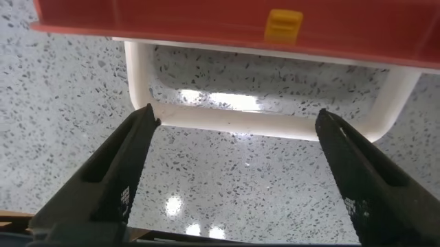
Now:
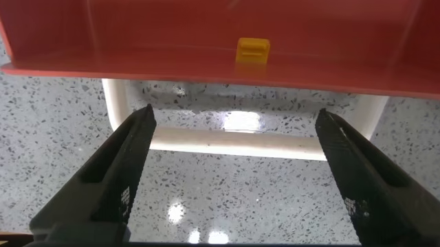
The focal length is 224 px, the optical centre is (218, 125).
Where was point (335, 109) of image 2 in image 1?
[355, 95]
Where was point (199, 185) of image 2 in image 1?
[210, 170]
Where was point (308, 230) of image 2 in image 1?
[317, 220]
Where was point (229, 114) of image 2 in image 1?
[247, 96]
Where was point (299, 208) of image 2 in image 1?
[309, 197]
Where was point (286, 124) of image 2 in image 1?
[303, 109]
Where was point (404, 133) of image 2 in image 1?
[423, 123]
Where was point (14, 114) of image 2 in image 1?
[27, 89]
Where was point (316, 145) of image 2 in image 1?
hidden
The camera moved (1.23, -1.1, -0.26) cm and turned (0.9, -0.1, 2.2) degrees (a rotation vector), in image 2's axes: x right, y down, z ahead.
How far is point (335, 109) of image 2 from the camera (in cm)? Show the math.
Same point in image 1: (355, 95)
Lens distortion: small
Without the rotation = (355, 95) rotated by (-0.9, 0.1, -2.2) degrees = (354, 93)
Disparity in x = 354 - 335 = 19 px
Pixels from centre = 354 - 218 = 136 px
Depth = (focal length · move right - pixels from centre · move ahead) / disparity = (224 · 1.23 - 136 · (-0.26)) / 19 = (275.52 - (-35.36)) / 19 = 310.88 / 19 = 16.4 cm
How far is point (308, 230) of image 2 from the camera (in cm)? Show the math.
Same point in image 1: (317, 220)
Lens distortion: small
Without the rotation = (317, 220) rotated by (-0.9, 0.1, -2.2) degrees = (322, 220)
Disparity in x = 322 - 308 = 14 px
Pixels from centre = 322 - 218 = 104 px
Depth = (focal length · move right - pixels from centre · move ahead) / disparity = (224 · 1.23 - 104 · (-0.26)) / 14 = (275.52 - (-27.04)) / 14 = 302.56 / 14 = 21.6 cm
